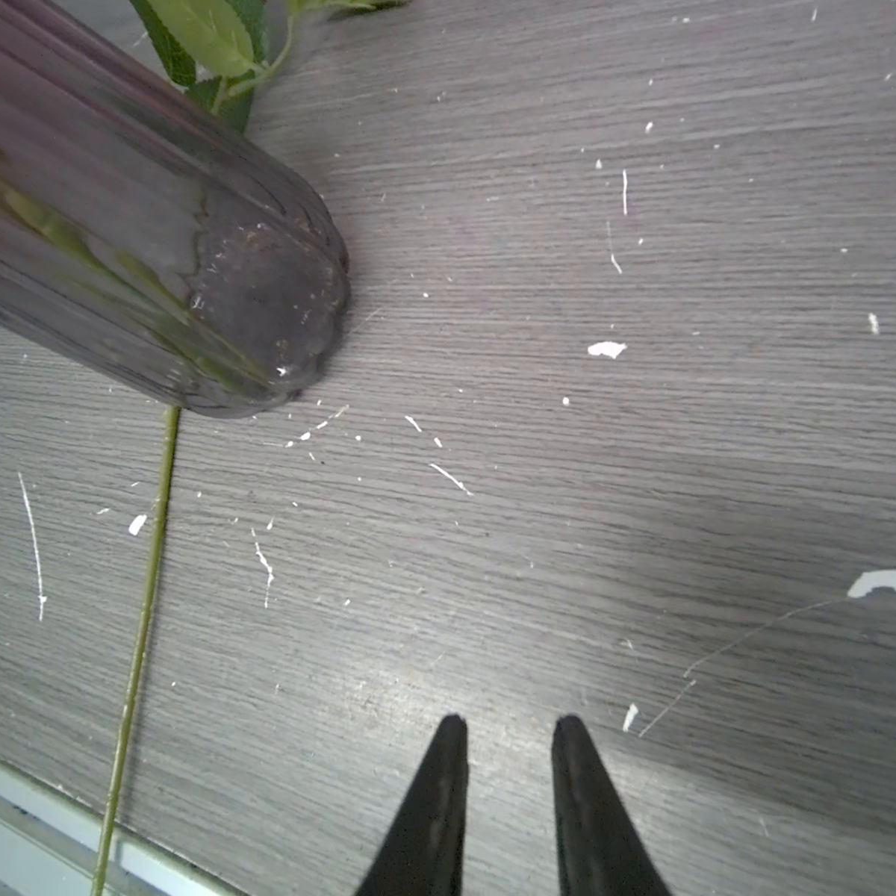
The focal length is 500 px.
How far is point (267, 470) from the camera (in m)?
0.221
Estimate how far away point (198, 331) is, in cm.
18.4
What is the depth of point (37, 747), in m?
0.240
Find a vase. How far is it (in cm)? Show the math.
Position in the image: (60, 218)
Edges: (9, 330), (135, 60)
Apparent span = √((135 − 9)² + (330 − 60)²) = 298 px
Actual span ≈ 8.8 cm
Distance = focal length × actual span ÷ apparent span = 500 × 8.8 ÷ 298 = 14.8 cm
